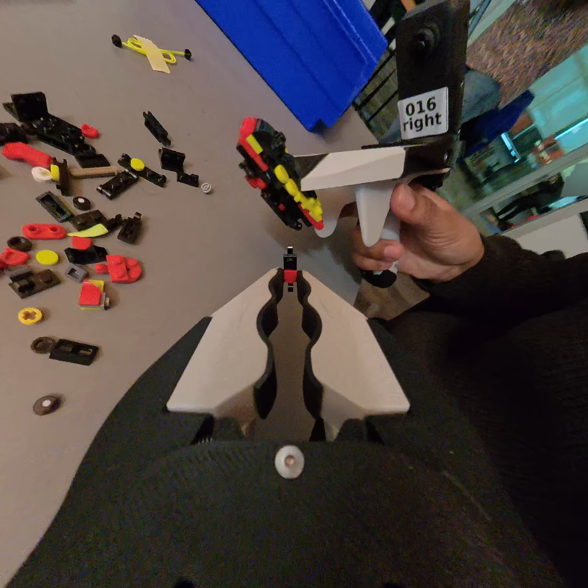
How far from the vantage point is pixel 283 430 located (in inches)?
6.87

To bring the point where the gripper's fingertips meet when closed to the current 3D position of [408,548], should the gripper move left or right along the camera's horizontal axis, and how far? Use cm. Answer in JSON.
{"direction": "right", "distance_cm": 1.9}

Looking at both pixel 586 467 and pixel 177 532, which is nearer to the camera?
pixel 177 532

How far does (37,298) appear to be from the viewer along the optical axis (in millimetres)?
121

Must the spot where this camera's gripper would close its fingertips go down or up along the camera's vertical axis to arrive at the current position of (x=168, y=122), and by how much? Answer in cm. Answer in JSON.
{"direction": "up", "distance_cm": 12.8}

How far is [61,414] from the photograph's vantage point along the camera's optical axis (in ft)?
0.37

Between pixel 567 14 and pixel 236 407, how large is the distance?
1.73 m

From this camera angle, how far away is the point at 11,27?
0.16m

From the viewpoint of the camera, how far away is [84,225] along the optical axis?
14.1cm

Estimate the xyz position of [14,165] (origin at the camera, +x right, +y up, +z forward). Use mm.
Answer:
(-150, 69, 133)

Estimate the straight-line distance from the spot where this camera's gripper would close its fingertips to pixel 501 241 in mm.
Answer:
263

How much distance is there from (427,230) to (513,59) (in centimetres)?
143.4

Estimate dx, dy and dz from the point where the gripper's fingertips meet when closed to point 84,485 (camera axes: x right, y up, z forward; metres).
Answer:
(-0.042, -0.053, -0.103)

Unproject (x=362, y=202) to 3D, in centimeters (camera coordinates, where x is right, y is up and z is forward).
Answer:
(4.1, 5.5, 14.8)

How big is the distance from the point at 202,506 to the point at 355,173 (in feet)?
0.46

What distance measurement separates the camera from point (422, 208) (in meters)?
0.18

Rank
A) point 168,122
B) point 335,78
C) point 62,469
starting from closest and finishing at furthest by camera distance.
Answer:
point 62,469 → point 168,122 → point 335,78

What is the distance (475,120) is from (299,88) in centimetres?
226.1

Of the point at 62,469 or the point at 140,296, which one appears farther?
the point at 140,296

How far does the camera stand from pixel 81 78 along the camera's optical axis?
0.568ft

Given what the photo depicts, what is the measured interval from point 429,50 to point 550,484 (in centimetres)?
28.1

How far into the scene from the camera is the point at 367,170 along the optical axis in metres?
0.13

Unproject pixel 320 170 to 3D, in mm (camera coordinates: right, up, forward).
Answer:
(13, 62, 123)

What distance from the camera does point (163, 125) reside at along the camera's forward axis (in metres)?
0.20

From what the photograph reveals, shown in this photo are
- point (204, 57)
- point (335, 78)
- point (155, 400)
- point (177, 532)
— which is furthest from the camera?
point (335, 78)

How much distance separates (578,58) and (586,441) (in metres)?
6.29

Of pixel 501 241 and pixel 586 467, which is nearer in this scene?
pixel 586 467
